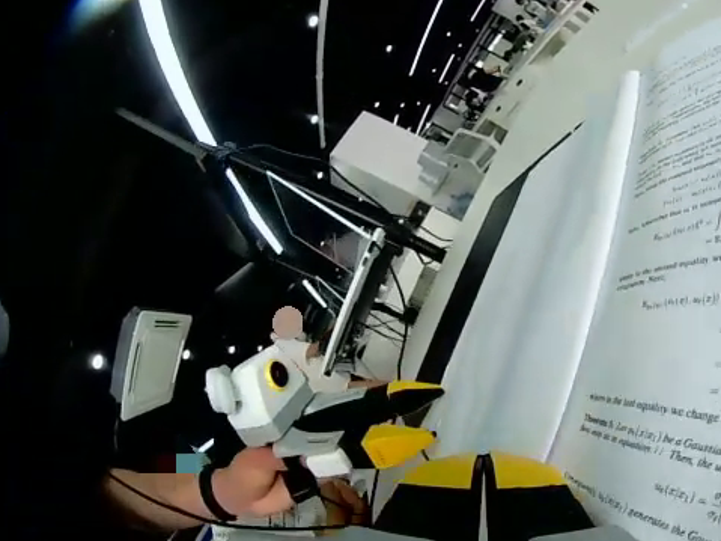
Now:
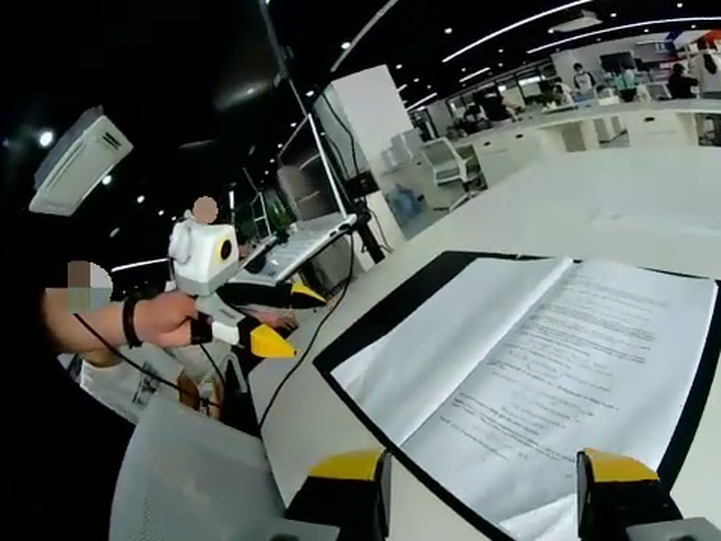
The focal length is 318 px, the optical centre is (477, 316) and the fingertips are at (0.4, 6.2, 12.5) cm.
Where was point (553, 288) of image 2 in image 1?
[642, 107]
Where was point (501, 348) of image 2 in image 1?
[632, 240]
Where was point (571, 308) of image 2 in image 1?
[698, 98]
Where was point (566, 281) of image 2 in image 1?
[654, 85]
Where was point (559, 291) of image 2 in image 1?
[656, 100]
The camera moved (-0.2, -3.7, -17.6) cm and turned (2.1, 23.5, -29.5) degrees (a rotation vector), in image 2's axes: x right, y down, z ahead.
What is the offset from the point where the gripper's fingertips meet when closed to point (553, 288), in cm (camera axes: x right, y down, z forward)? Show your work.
Same point in image 1: (642, 107)
Lens distortion: too large to triangulate
Depth by eye ≈ 35.3 cm
Right of the camera ≈ 8.6 cm
Down from the camera ≈ -3.2 cm
Offset = (right, down, depth) - fingertips = (8.6, -3.2, 35.3) - (0.4, 6.2, 12.5) = (8.2, -9.4, 22.8) cm
Between the fingers? no
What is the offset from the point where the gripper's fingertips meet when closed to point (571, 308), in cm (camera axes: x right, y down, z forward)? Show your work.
Same point in image 1: (698, 98)
Lens distortion: too large to triangulate
Depth by eye ≈ 31.4 cm
Right of the camera ≈ 9.5 cm
Down from the camera ≈ -0.9 cm
Offset = (right, down, depth) - fingertips = (9.5, -0.9, 31.4) - (0.4, 6.2, 12.5) = (9.1, -7.1, 18.9) cm
Between the fingers? no
